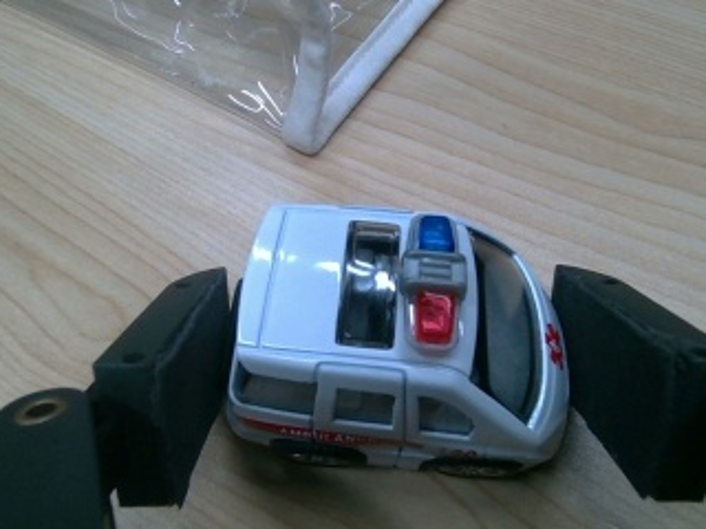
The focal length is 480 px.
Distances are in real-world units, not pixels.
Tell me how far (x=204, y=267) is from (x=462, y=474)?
0.074 meters

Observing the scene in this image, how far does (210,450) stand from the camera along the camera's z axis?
9.4 cm

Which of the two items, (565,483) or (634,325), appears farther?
(565,483)

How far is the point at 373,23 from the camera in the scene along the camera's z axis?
0.167 m

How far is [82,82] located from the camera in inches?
5.94

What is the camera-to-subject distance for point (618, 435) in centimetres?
7.1

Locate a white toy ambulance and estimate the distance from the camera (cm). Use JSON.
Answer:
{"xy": [393, 340], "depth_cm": 7.5}

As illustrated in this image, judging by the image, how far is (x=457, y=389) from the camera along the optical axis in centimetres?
7.1

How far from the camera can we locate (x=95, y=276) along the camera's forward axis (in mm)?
116

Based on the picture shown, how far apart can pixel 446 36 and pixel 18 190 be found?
5.53 inches

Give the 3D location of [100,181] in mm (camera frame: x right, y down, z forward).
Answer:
(-70, -23, 131)

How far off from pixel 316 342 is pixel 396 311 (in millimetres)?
14

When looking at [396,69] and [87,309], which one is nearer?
[87,309]

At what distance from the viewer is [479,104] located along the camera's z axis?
14.7 centimetres

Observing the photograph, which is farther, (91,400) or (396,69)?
(396,69)

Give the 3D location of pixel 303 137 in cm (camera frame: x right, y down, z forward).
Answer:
(-1.4, -3.5, 13.2)

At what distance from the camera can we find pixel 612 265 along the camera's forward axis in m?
0.119

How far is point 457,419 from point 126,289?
0.083 m
